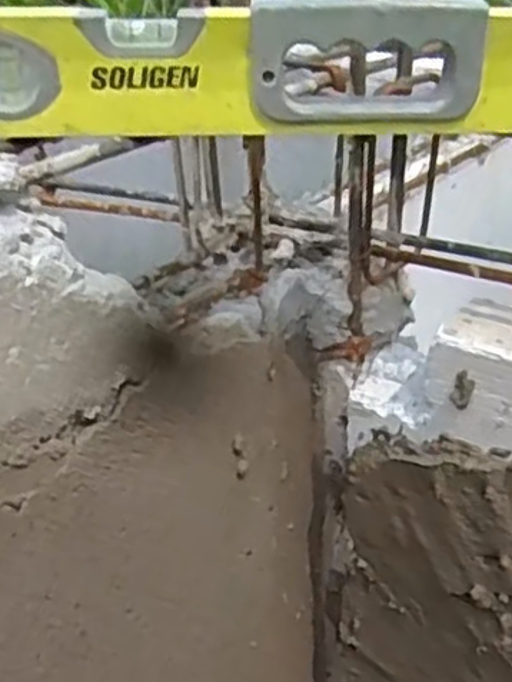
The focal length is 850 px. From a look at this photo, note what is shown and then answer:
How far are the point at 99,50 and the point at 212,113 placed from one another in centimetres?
5.8

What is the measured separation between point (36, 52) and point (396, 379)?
0.29 m

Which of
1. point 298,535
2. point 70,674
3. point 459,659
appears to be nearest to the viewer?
point 70,674

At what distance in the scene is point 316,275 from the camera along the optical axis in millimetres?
579

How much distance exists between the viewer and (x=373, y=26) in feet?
1.37

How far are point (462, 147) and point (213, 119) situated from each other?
0.48 meters

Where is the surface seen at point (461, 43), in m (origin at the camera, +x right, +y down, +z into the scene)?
(0.098, -0.139, 0.422)

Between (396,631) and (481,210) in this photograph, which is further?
(481,210)

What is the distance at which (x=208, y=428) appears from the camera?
0.52m

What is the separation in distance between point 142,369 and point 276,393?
13.6 cm

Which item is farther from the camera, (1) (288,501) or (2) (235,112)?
(1) (288,501)

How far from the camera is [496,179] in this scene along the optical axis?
912mm

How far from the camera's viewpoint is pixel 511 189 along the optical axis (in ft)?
3.12

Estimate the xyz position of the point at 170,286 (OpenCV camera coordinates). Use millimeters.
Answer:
(-55, -33, 565)

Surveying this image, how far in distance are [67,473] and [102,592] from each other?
0.267 ft

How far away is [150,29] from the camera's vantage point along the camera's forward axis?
42.6 cm

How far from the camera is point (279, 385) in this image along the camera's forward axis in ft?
1.88

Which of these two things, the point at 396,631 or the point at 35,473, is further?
the point at 396,631

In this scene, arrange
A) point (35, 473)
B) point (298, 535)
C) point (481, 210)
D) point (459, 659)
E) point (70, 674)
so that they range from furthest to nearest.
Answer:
1. point (481, 210)
2. point (298, 535)
3. point (459, 659)
4. point (70, 674)
5. point (35, 473)

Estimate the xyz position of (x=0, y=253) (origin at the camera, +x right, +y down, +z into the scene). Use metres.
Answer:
(-0.107, -0.035, 0.374)

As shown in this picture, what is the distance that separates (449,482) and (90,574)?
0.738ft

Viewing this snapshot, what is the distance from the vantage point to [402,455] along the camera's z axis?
54.4 cm

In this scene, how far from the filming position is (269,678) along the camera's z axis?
65.4 cm
